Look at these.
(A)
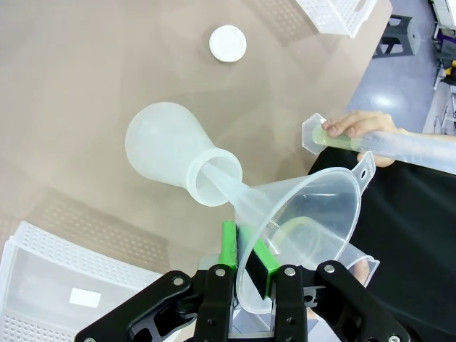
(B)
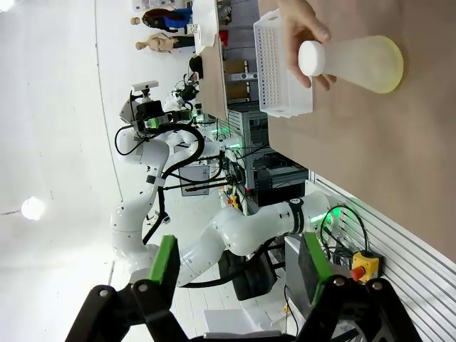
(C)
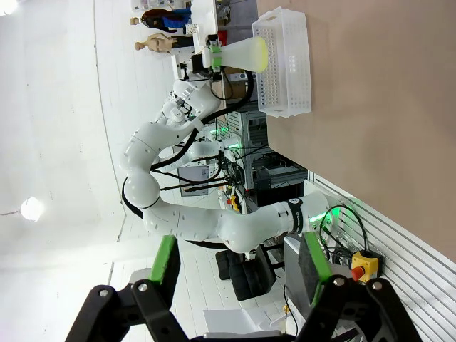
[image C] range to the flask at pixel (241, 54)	25.5 inches
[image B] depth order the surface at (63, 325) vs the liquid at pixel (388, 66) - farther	The surface at (63, 325)
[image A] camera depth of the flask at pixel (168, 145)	9.5 inches
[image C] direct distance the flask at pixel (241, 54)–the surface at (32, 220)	203.4 inches
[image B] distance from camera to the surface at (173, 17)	144.6 inches
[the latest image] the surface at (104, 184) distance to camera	169.5 inches
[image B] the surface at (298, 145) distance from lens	29.7 inches
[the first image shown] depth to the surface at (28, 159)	10.3 inches
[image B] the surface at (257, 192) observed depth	96.4 inches
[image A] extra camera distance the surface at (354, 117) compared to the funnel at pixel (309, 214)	6.5 inches
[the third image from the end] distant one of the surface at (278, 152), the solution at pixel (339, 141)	The surface at (278, 152)
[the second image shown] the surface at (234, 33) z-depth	140.0 inches
